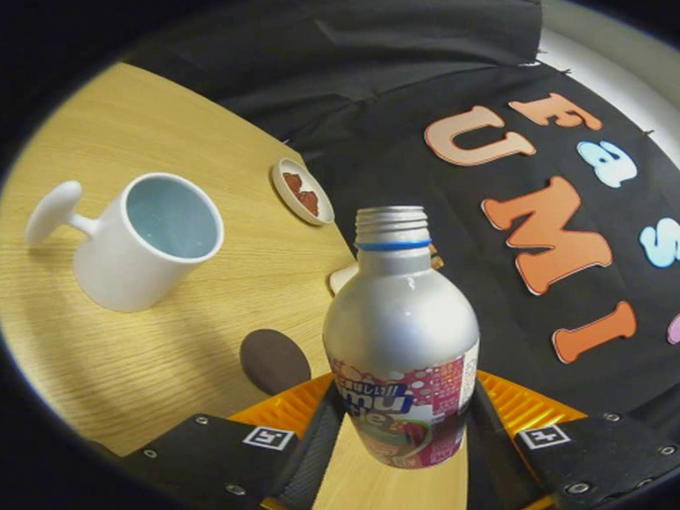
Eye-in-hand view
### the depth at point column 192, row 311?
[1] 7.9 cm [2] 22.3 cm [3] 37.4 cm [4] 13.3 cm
2

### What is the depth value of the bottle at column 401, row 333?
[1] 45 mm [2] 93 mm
2

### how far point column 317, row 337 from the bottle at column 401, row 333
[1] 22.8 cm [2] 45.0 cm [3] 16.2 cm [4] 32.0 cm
4

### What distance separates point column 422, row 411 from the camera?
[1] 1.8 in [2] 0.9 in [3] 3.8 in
3

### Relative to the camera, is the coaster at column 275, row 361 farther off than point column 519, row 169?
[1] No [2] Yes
1

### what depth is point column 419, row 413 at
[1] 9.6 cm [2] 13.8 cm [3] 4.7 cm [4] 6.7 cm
1

